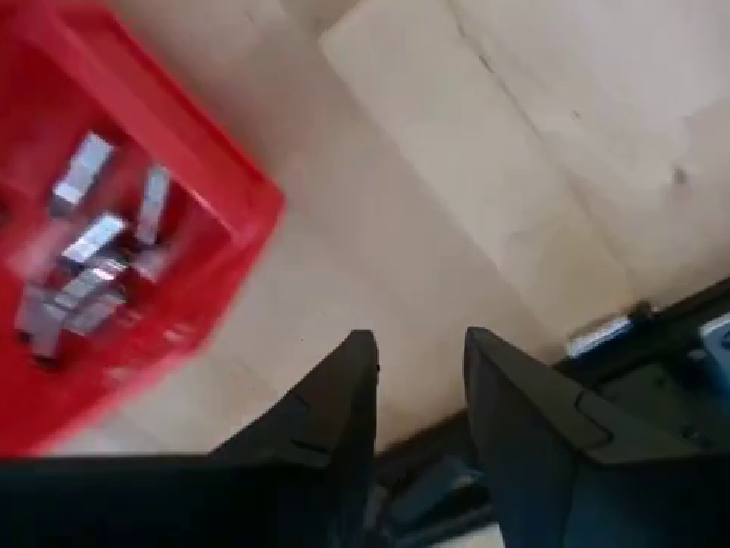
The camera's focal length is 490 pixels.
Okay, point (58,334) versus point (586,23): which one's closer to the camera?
Point (586,23).
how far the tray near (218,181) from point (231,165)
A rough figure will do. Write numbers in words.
Ten millimetres.
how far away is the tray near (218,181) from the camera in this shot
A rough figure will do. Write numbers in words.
One hundred sixty-seven millimetres.
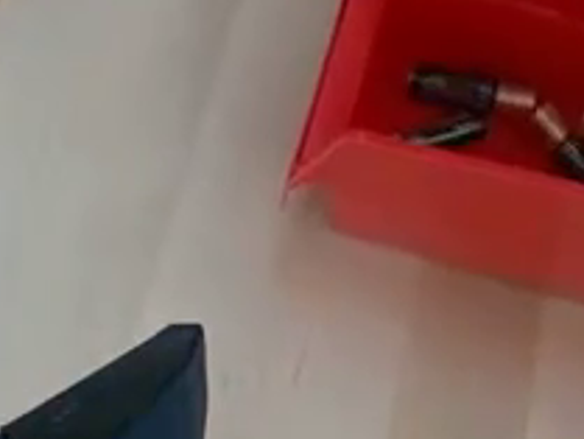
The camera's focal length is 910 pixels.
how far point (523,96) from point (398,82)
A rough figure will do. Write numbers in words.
Forty-nine millimetres.
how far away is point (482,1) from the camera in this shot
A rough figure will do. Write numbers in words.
Three hundred twenty-two millimetres.
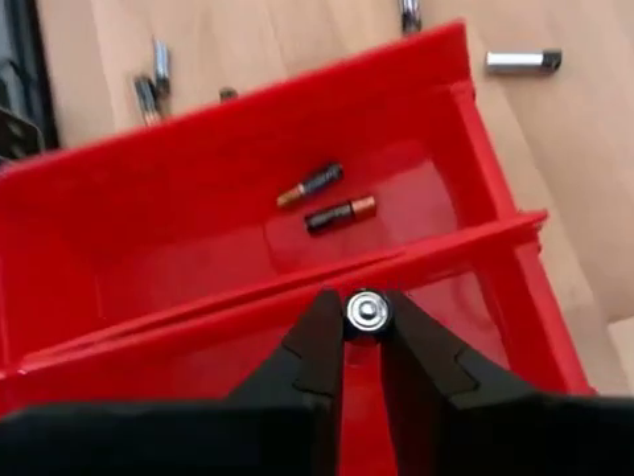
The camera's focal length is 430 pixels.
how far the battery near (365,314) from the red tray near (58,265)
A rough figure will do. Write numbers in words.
Two hundred fifty-seven millimetres.
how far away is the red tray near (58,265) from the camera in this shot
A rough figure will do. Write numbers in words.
Two hundred seventy-nine millimetres.
